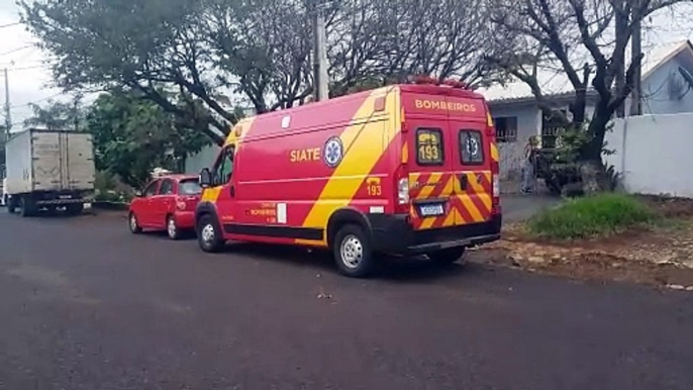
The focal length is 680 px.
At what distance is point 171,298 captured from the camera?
8.46 metres

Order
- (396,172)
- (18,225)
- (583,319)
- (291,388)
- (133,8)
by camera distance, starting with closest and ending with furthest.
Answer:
(291,388) < (583,319) < (396,172) < (133,8) < (18,225)

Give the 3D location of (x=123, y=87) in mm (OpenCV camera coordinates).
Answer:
(-6524, -3151, 20031)

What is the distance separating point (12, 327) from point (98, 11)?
40.4ft

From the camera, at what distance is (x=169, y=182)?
16.3m

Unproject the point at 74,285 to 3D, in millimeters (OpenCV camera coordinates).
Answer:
(-3838, 1274, 9641)

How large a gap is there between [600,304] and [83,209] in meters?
23.6

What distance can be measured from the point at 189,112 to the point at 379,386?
723 inches

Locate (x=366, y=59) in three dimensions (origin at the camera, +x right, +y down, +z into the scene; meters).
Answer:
(0.54, -3.75, 18.89)

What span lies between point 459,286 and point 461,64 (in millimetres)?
11763

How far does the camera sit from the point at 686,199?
47.5ft

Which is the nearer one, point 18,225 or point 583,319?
point 583,319

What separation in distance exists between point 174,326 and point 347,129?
4043mm

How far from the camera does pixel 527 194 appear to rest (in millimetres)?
19391

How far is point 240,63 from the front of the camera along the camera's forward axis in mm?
18062

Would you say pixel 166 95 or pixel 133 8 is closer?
pixel 133 8

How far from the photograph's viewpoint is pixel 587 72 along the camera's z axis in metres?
14.0

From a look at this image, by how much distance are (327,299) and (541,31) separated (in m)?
7.61

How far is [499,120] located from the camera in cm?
2583

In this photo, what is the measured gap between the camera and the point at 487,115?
10.2 meters

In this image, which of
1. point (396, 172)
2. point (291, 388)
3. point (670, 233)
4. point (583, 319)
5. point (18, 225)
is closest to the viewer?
point (291, 388)

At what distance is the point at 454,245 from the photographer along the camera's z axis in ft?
31.1
